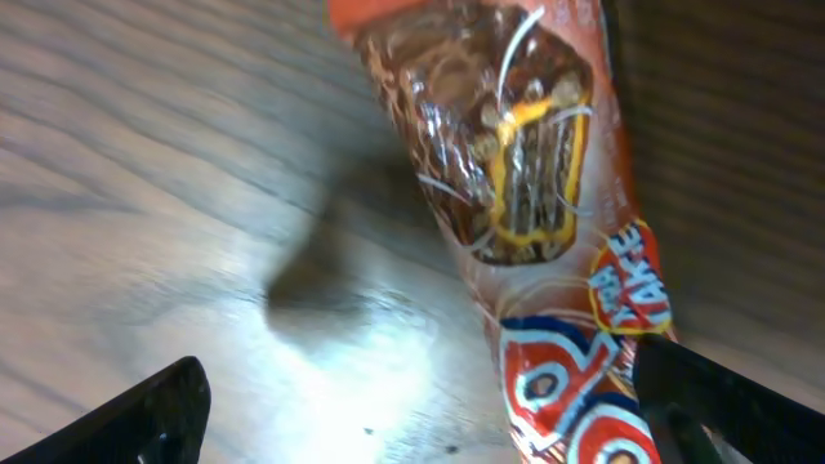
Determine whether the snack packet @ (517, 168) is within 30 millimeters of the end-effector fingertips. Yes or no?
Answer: No
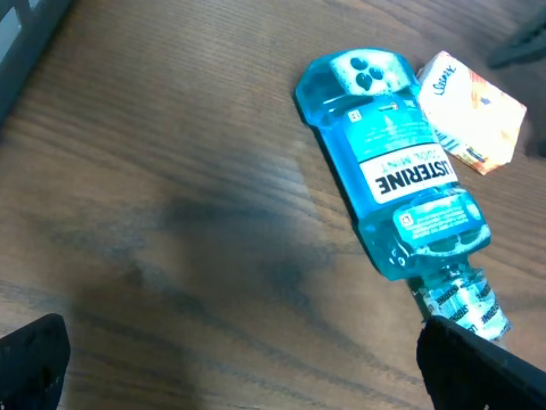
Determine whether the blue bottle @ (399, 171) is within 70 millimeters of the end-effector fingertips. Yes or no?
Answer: No
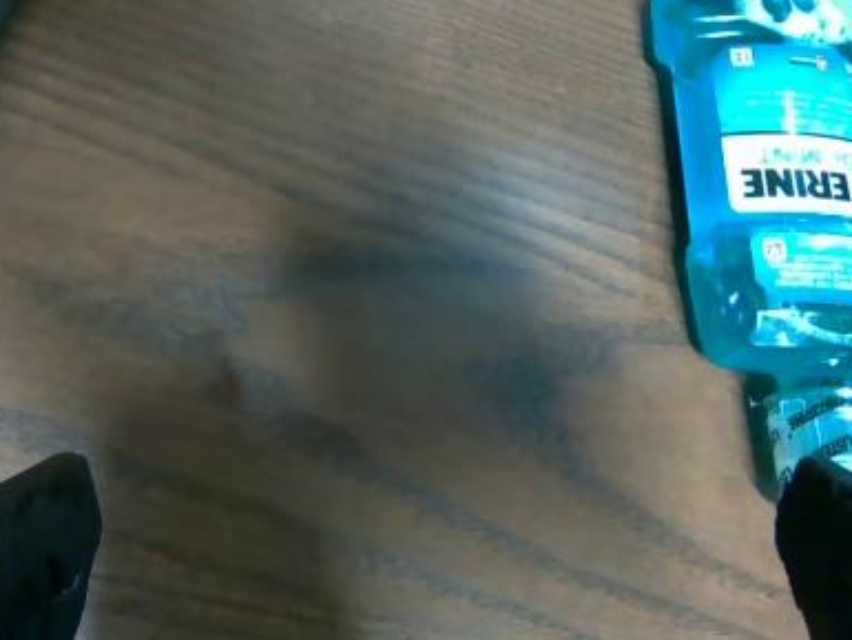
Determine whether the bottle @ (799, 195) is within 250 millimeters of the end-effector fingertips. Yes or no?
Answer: Yes
